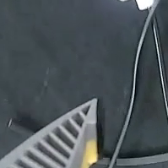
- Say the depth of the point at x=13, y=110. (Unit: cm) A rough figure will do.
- 23 centimetres
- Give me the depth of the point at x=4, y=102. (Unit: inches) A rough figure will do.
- 9 inches
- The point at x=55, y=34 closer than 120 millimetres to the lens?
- nope
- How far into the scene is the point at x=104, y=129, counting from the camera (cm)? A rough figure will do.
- 22 centimetres
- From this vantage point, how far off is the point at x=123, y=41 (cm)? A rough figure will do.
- 20 centimetres
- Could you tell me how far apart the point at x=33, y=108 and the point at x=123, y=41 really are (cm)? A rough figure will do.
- 7 centimetres
